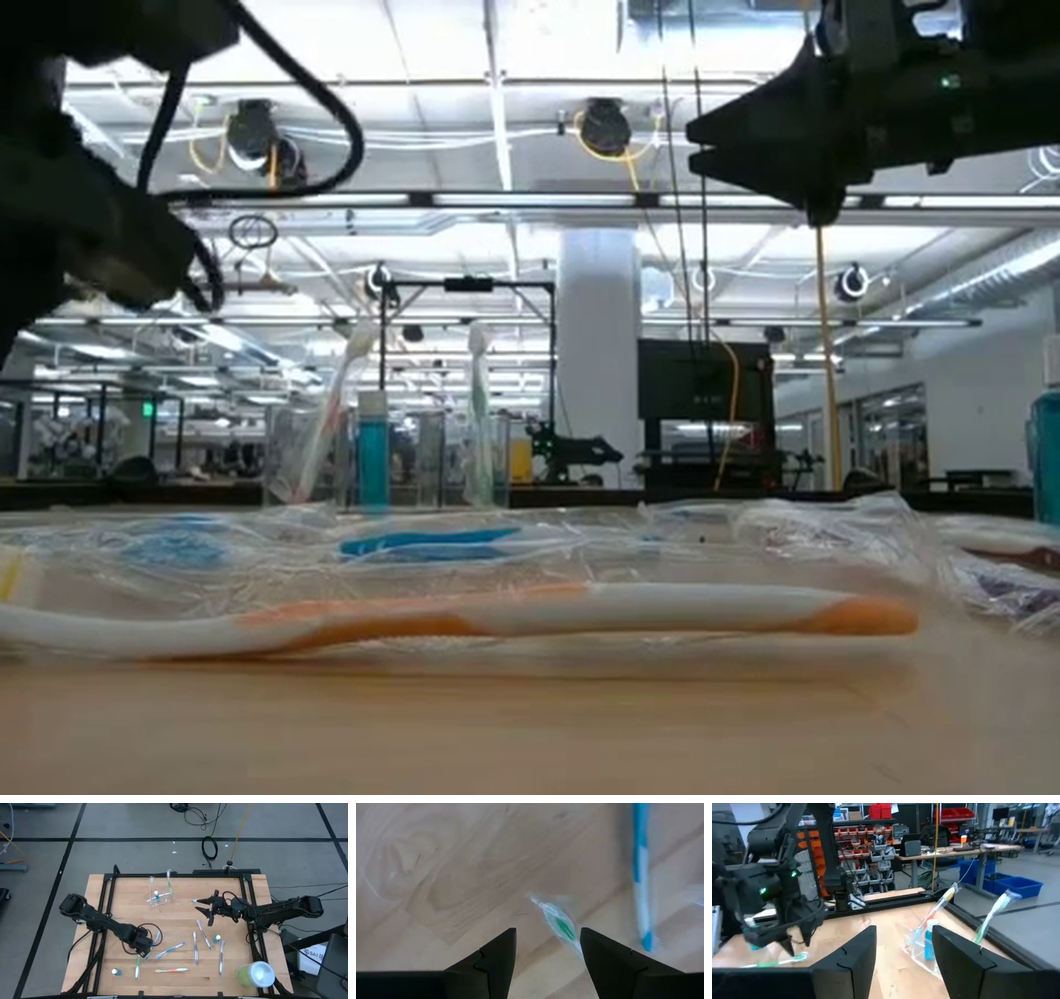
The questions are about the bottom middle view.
For alignment with the wrapped green brush at pixel (560, 925), the direction of travel is right.
The sideways correction needed to align the end effector with the blue brush at pixel (642, 874) is 6 cm right.
Moving straight along its axis, the tool tip reaches the level of the wrapped green brush at pixel (560, 925) after 2 cm.
In the gripper frame, the vertical correction needed to align with the blue brush at pixel (642, 874) is 3 cm up.
